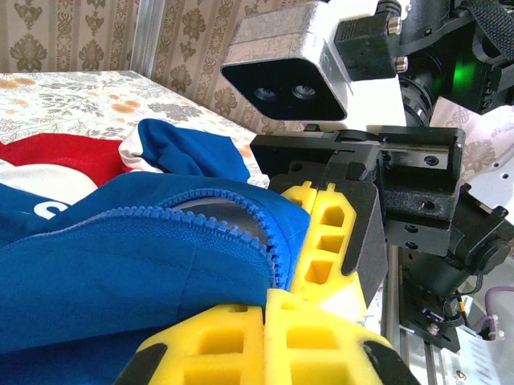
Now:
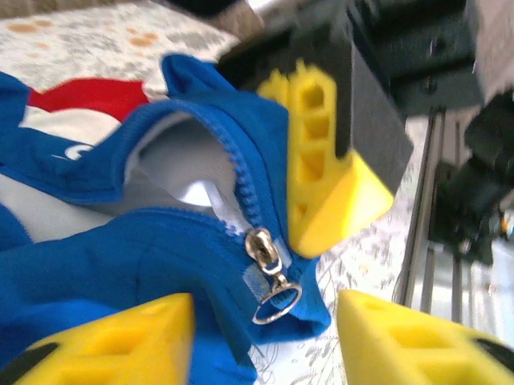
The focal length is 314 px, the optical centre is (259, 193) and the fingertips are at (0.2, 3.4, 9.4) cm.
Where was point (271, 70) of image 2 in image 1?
[305, 180]
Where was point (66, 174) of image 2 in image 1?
[39, 231]
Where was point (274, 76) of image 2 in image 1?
[305, 187]
